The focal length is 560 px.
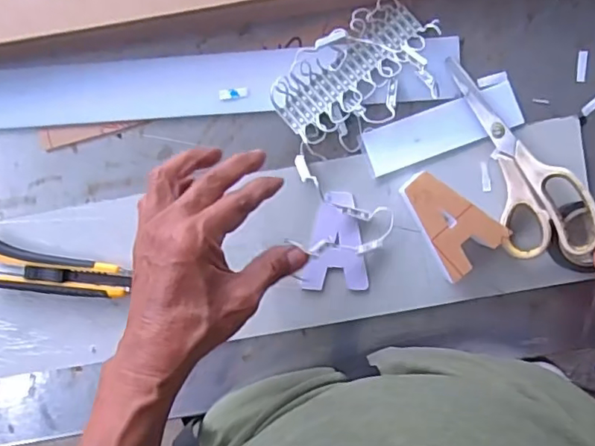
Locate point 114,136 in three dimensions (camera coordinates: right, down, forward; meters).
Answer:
(-0.156, -0.073, 0.499)

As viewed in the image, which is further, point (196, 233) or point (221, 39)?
point (221, 39)

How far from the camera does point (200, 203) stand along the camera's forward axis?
14.74 inches

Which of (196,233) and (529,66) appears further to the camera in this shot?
(529,66)

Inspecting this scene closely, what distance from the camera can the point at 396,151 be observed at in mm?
478

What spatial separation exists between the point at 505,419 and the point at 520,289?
193 millimetres

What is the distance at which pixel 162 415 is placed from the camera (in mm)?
353

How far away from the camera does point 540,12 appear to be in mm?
466

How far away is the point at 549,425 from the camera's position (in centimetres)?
31.4

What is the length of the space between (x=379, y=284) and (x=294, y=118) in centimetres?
15.8

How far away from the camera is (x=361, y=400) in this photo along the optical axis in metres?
0.325

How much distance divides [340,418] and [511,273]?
0.232m

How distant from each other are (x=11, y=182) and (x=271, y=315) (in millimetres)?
255

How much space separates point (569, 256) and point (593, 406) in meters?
0.130

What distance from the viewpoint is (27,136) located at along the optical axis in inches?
19.96

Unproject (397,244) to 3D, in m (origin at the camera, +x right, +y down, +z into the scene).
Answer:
(0.086, 0.019, 0.472)

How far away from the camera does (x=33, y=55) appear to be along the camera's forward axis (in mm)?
494

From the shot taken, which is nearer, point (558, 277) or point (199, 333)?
point (199, 333)

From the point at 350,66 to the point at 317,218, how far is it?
0.128 meters

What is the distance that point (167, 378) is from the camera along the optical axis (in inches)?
13.39

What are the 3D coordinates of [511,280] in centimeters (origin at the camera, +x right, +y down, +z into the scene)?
(18.6, 5.0, 47.1)
